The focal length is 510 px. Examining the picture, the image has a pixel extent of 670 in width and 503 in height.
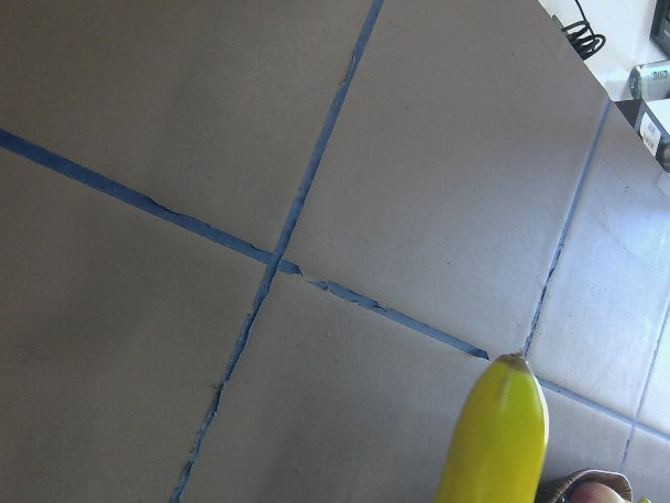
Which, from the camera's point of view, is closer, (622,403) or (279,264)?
(279,264)

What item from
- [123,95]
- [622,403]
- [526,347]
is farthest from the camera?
[622,403]

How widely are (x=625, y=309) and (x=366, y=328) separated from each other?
541 millimetres

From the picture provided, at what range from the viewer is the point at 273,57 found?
1.322 ft

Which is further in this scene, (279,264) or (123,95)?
(279,264)

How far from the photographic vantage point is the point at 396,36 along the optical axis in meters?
0.474

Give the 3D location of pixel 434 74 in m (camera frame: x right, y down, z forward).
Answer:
(0.098, -0.175, 0.508)

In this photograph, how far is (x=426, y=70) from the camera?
1.645 ft

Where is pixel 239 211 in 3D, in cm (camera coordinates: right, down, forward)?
(-7.4, -3.1, 39.9)

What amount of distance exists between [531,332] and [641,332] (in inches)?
13.07

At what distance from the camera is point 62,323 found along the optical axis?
33.2 cm

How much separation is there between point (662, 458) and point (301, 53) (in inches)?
40.92

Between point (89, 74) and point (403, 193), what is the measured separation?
28.8 cm

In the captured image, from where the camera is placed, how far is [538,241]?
2.124 feet

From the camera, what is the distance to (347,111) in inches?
17.72

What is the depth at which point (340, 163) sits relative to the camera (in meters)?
0.452

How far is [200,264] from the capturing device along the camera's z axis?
0.384 meters

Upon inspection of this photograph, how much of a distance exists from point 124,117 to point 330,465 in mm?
350

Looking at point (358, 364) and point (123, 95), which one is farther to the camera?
point (358, 364)

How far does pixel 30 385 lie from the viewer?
324 millimetres

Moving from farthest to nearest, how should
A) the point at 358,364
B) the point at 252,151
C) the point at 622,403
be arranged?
the point at 622,403
the point at 358,364
the point at 252,151

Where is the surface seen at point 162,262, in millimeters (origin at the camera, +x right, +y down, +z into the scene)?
(-124, 8, 367)

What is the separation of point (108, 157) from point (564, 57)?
558 millimetres
